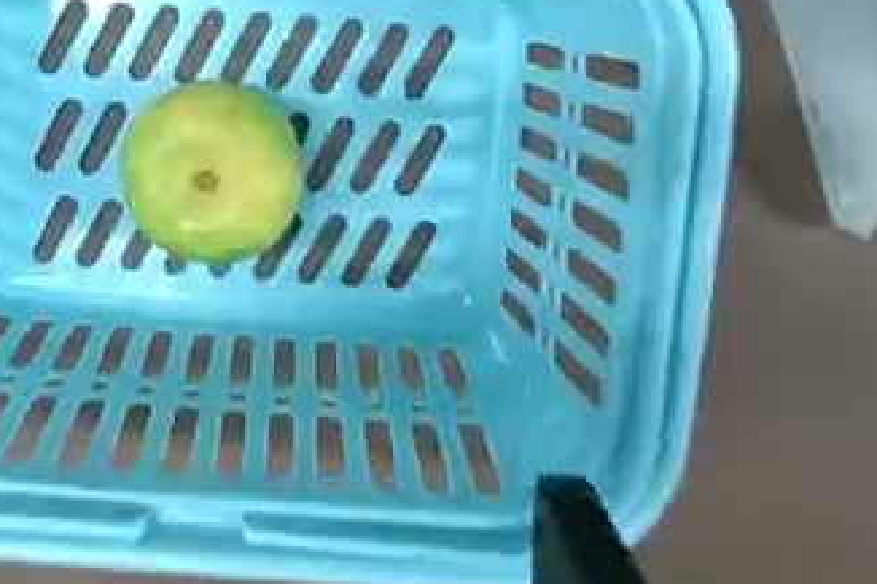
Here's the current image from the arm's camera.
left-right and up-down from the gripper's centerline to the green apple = 3.0 centimetres to the left / 1.4 centimetres up.
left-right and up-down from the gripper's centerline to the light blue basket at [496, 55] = 10.0 centimetres to the right / 5.3 centimetres up.
